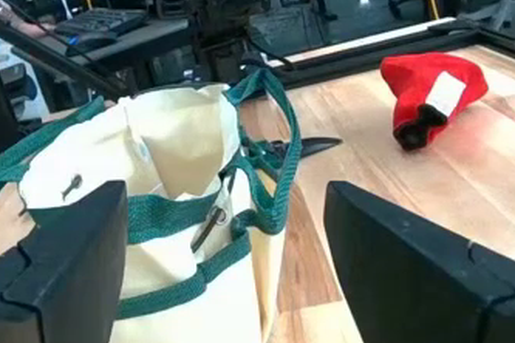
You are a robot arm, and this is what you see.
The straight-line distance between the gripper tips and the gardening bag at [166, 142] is 11.3in.
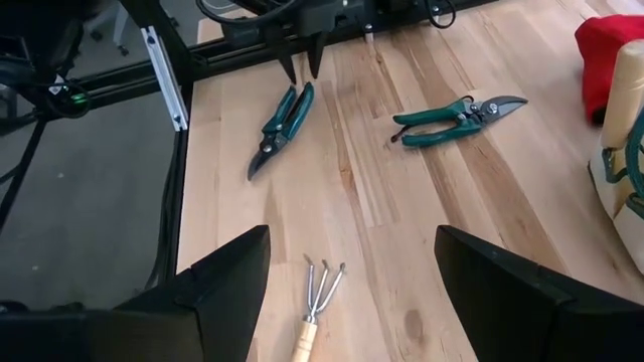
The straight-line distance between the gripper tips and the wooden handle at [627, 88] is 8.8in.
